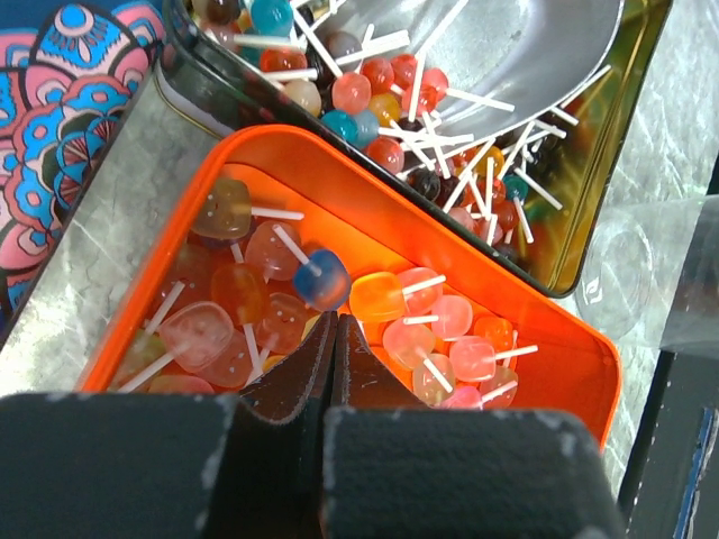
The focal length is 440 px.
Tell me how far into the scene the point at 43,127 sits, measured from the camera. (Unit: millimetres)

The depth of the point at 43,127 is 126 millimetres.

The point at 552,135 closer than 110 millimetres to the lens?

no

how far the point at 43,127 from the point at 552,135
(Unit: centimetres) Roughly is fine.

Measured in 3D, the distance from the point at 43,127 to the point at 552,135 is 21 centimetres.

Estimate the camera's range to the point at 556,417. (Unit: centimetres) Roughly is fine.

From where the picture was taken, the point at 556,417 is about 3 centimetres away.

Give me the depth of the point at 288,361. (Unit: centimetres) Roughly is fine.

Seen from the camera, the point at 288,361 lies at a depth of 10 centimetres.

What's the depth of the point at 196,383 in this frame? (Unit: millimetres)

Relative to the camera, the point at 196,383 sits at a depth of 152 millimetres.

